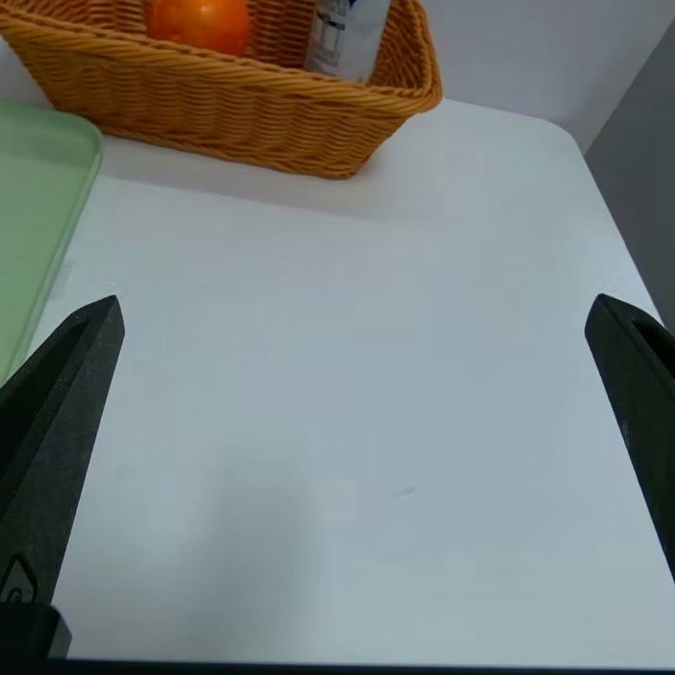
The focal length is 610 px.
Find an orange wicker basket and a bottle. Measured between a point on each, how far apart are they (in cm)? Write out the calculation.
Orange wicker basket: pixel (172, 95), depth ≈ 38.7 cm
Bottle: pixel (343, 57), depth ≈ 42.2 cm
Gap in the image plane ≈ 11.9 cm
Depth gap = 42.2 − 38.7 = 3.5 cm
Distance = √(gap in the image plane² + depth gap²) = √(11.9² + 3.5²) = 12.4 cm
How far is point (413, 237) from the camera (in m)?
0.430
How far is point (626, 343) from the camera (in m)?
0.107
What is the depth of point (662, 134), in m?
0.678
